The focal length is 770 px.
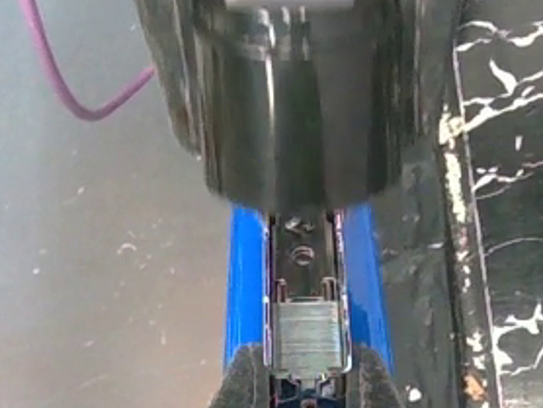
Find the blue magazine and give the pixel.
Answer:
(249,278)

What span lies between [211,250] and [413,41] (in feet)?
1.23

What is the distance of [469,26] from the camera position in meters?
0.43

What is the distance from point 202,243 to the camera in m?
0.48

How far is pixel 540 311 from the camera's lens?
36.0cm

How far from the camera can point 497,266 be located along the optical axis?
1.239ft

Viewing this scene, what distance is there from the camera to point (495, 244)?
0.38m

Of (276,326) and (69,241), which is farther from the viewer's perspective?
(69,241)

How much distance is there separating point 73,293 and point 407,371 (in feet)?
0.80

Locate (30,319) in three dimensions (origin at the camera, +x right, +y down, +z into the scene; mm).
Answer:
(-165, 80, 534)

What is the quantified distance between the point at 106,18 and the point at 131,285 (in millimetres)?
209

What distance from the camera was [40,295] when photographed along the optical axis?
0.54 m

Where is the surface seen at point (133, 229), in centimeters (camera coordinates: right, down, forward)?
(-8.9, 1.7, 50.8)

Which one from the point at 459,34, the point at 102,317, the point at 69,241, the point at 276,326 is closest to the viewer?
the point at 276,326

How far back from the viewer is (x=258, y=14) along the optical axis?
9.2 cm

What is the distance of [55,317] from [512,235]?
0.31 metres

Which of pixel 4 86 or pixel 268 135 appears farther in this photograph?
pixel 4 86

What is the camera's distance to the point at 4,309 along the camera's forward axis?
55.0cm
